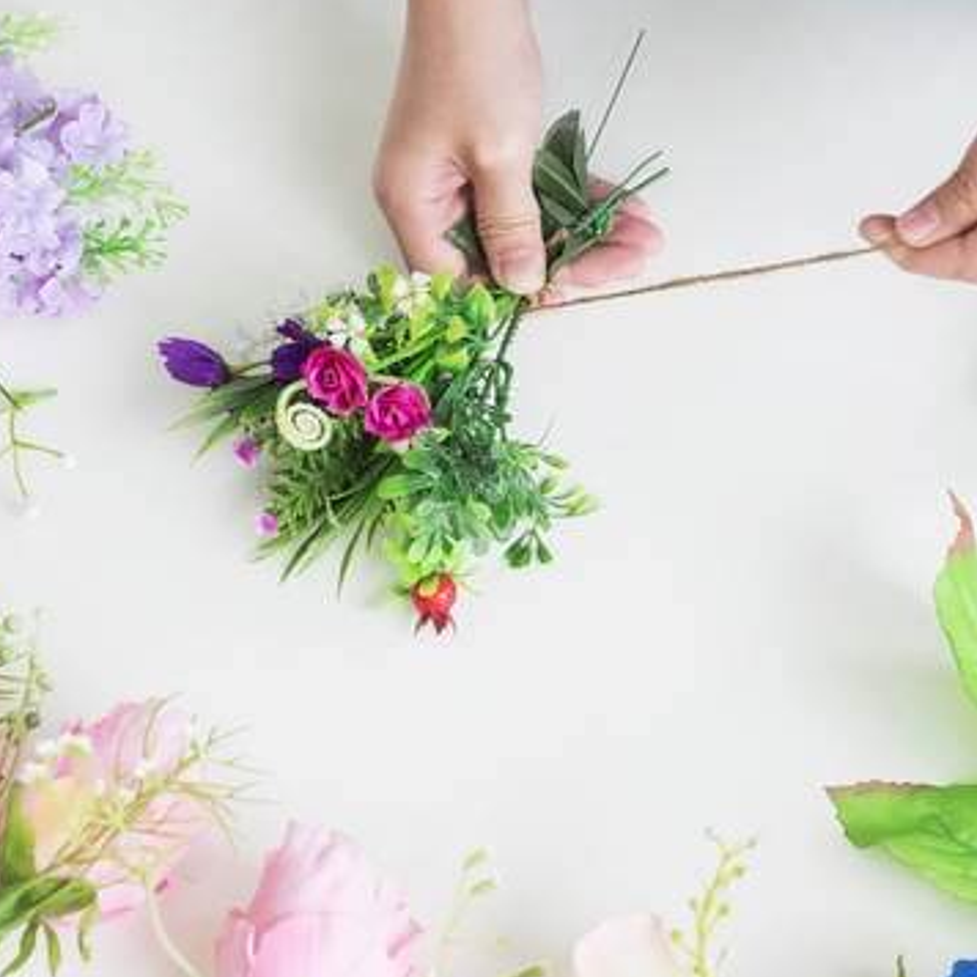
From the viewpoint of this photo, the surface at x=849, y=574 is 120.1 centimeters away.
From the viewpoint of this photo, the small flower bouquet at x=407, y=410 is 117.4 centimeters away.
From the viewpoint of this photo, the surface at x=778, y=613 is 119.5 centimeters away.
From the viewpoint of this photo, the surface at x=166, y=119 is 129.2 centimeters away.
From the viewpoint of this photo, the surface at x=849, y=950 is 114.2 centimeters away.
